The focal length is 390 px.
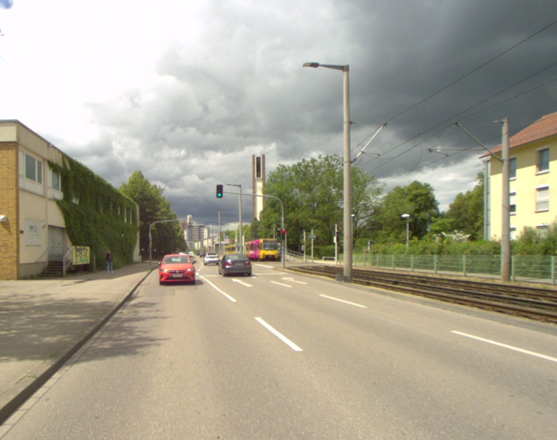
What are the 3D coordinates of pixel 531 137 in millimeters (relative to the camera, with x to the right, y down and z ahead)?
(17103, -5665, 33658)

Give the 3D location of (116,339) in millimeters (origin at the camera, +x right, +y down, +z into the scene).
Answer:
(-3167, 2315, 6904)

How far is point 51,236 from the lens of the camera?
22.4 metres

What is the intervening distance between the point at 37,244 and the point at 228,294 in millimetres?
13016

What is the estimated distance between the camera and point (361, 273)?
27507mm

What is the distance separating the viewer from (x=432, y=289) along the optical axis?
17.0m

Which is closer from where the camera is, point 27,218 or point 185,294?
point 185,294

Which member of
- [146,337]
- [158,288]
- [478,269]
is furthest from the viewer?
[478,269]

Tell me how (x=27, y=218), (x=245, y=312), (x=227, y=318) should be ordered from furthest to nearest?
(x=27, y=218), (x=245, y=312), (x=227, y=318)

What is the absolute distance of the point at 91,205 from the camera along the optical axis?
29.1 meters

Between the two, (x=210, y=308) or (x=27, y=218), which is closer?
(x=210, y=308)

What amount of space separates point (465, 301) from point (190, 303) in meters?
8.78

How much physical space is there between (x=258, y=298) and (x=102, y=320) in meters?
5.89

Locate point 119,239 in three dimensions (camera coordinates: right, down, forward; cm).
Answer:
(-1682, 194, 3797)

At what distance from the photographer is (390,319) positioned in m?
9.30

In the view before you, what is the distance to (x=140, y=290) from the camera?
52.0ft

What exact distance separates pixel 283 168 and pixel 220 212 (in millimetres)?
13891

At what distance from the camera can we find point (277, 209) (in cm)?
7214

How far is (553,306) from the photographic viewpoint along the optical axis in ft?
42.7

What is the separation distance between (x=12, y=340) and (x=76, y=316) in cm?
270

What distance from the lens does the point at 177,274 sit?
16837 mm

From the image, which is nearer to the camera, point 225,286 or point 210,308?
point 210,308

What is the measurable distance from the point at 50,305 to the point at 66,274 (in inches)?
451
